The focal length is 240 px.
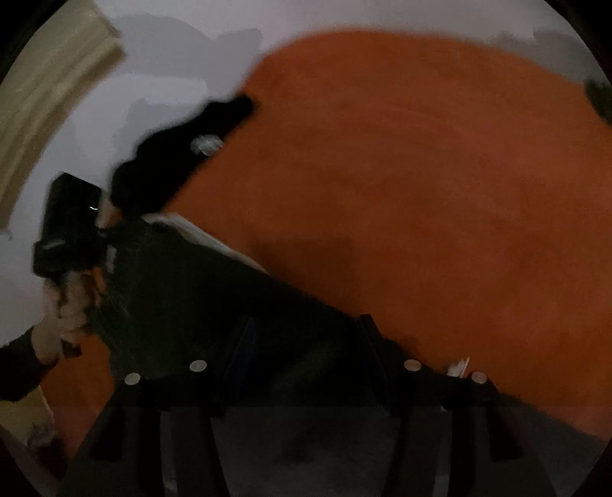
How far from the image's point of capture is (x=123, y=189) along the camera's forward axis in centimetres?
42.2

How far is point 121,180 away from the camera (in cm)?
42.2

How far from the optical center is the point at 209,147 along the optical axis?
1.410 feet

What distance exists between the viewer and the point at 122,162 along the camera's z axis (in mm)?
442

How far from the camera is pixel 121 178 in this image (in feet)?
1.39

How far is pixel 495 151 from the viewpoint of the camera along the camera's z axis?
17.5cm

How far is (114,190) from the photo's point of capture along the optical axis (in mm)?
424

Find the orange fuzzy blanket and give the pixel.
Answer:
[420,172]
